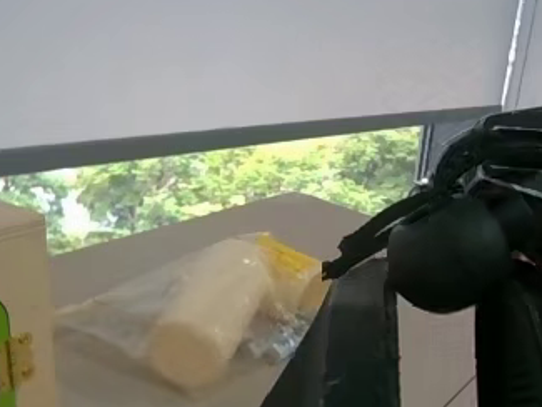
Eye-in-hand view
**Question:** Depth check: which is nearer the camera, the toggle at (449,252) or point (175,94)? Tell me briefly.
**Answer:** The toggle at (449,252) is nearer.

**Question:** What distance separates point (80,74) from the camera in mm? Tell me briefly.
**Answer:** Looks like 754 millimeters.

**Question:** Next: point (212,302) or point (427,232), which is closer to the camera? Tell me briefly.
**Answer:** I'd say point (427,232).

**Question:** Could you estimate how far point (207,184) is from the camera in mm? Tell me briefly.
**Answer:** About 977 millimeters.

